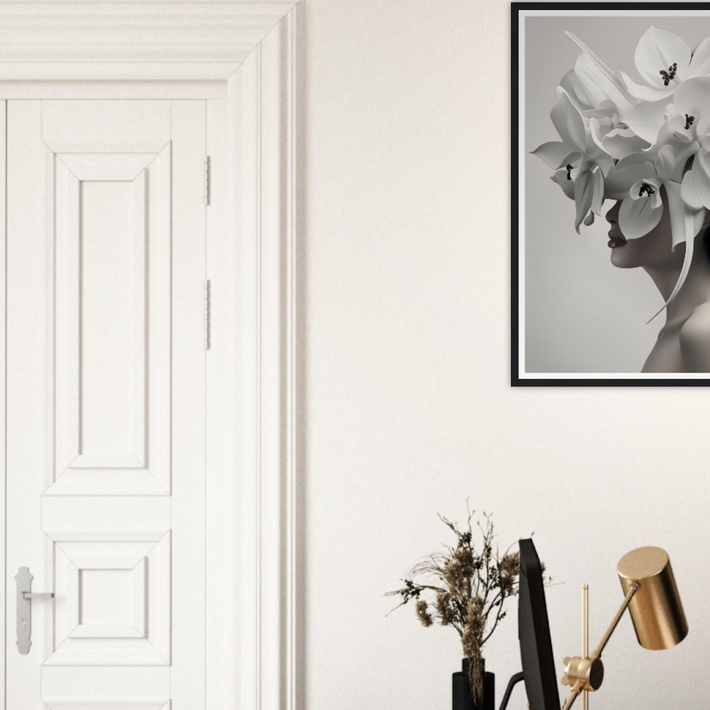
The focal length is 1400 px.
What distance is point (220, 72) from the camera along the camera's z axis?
395 cm

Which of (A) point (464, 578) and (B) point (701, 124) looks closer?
(A) point (464, 578)

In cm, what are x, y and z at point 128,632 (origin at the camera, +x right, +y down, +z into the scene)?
(-63, 78, 393)

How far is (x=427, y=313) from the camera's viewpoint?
12.6ft

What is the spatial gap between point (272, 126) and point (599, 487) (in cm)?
132

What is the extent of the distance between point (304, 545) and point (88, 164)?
4.00 ft

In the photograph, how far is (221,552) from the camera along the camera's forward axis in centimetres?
390

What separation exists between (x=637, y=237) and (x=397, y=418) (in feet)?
2.70

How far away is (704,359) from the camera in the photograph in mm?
3759

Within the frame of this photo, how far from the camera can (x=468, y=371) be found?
3831mm

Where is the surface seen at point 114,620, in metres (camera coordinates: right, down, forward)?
(-0.67, 0.74, 3.94)

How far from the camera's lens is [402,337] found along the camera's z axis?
3.85 meters

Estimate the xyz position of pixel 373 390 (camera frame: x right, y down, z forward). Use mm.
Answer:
(54, 98, 3849)

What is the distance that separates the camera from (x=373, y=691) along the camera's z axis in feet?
12.5

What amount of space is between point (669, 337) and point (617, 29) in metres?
0.85

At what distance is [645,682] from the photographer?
12.3 feet

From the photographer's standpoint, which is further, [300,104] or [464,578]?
[300,104]

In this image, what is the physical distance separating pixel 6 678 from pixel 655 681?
5.93 ft

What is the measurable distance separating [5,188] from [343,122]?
96 centimetres

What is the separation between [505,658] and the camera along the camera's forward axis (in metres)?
3.76
